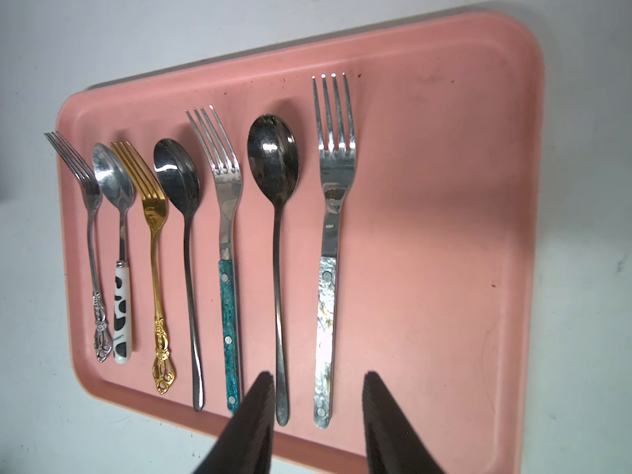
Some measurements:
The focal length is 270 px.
camera to the spot at pixel column 391, row 390 distance pls
I need it in millimetres.

180

Which has more distance from the camera: the spot at pixel column 100, row 289 or the spot at pixel column 223, row 251?

spot at pixel column 100, row 289

Could you estimate how much farther the spot at pixel column 96, row 166 is from the camera than the spot at pixel column 473, row 384? I need it in millimetres.

69

